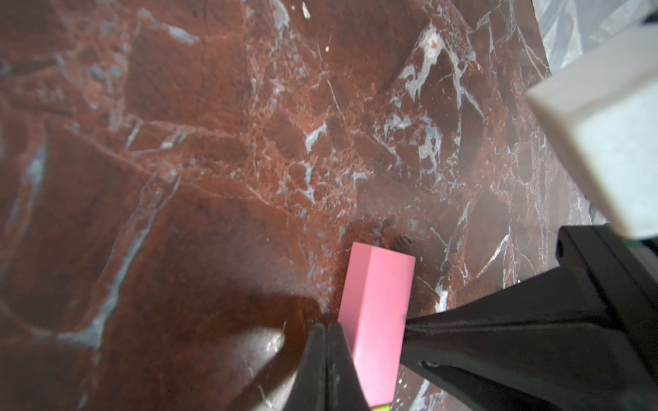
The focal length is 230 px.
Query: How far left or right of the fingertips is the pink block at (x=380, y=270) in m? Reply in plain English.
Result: Estimate: 0.023 m to the right.
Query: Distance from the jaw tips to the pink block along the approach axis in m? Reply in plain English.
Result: Still 0.014 m.
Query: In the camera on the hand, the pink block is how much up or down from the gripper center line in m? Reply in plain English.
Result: 0.020 m up relative to the gripper axis.
